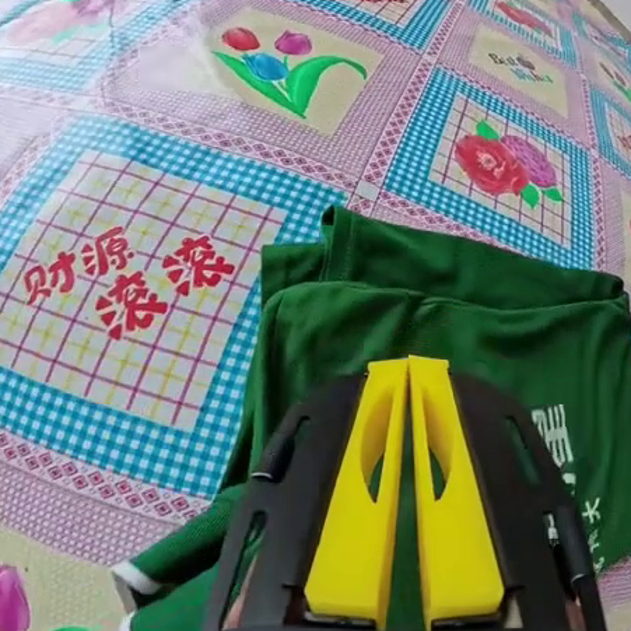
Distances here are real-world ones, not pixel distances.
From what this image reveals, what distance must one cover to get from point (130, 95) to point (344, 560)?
39.6 centimetres

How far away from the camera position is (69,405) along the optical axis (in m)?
0.224

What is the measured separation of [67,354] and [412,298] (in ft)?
0.753

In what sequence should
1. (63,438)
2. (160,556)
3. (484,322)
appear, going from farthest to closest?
(484,322)
(63,438)
(160,556)

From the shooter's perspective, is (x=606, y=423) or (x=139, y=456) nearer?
(x=139, y=456)

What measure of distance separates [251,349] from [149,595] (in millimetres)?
158

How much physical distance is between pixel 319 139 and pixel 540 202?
0.822 ft

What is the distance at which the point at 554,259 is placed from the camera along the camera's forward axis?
0.355m

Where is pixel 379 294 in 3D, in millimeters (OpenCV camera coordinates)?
(40, -13, 244)

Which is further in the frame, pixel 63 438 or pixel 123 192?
pixel 123 192

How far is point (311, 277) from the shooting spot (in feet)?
0.855

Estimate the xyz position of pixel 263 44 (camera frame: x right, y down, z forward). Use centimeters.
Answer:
(-7.0, -29.1, 37.8)

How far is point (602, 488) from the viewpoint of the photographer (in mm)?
250

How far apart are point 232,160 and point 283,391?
19.8 cm

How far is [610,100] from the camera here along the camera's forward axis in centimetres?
57.1

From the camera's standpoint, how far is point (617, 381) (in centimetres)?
29.8

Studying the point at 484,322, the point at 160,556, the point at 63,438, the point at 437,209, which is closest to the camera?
the point at 160,556

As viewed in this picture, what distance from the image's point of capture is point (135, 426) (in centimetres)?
22.8

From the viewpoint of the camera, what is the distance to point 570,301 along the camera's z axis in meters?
0.310

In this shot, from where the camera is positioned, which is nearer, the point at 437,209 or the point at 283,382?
the point at 283,382

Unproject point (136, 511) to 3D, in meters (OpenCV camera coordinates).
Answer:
(-0.113, 0.110, 0.207)

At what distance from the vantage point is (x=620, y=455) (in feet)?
0.896

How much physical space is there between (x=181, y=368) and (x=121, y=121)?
0.737 ft
